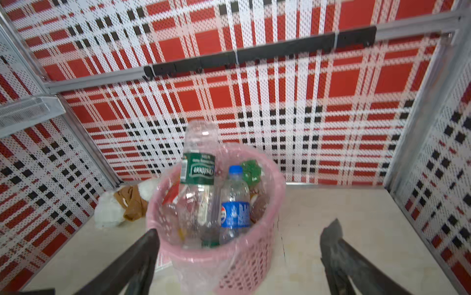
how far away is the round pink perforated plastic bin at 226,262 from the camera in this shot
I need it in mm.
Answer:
223 mm
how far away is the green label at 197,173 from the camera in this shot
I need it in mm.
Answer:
297 mm
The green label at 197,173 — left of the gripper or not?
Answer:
yes
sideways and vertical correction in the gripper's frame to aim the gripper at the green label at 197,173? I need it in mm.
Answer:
74 mm left / 87 mm down
